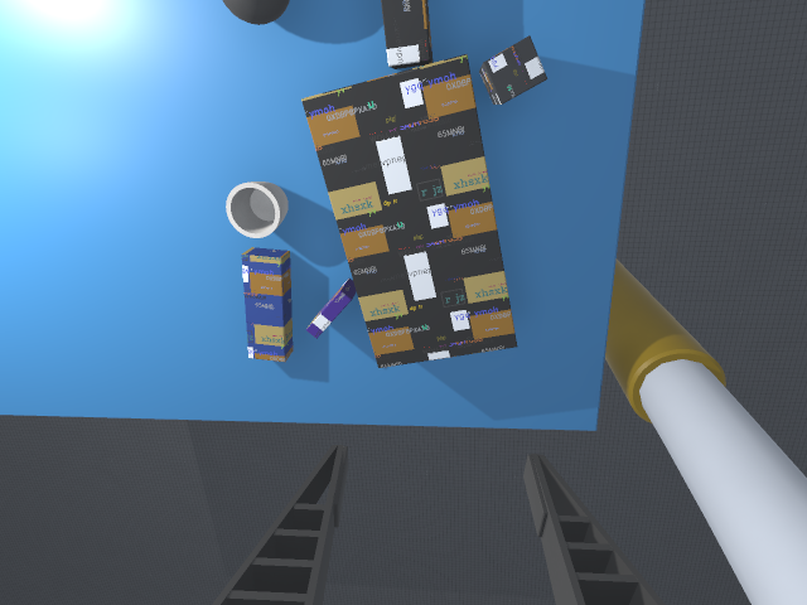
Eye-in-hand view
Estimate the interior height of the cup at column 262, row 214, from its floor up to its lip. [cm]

around 3.4 cm

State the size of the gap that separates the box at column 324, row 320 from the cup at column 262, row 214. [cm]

around 8.2 cm

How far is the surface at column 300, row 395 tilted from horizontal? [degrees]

around 0 deg

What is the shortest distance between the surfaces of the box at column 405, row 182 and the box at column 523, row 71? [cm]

around 0.8 cm

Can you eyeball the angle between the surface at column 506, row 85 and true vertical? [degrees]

around 90 deg

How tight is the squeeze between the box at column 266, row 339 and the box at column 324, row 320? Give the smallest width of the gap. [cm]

around 2.6 cm

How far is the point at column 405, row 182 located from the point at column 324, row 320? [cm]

around 16.0 cm

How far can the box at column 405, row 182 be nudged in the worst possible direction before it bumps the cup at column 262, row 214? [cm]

around 5.4 cm

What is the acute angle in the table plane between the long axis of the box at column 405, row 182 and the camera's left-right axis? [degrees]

around 77 deg

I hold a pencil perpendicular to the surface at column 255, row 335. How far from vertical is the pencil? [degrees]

around 0 deg

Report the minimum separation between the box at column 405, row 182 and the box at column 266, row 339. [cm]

around 7.3 cm

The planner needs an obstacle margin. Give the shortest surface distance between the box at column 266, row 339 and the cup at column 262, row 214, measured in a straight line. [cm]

around 2.2 cm

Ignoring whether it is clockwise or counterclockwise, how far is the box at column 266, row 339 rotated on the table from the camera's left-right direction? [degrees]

around 87 deg

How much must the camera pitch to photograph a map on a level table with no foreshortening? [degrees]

around 23 deg

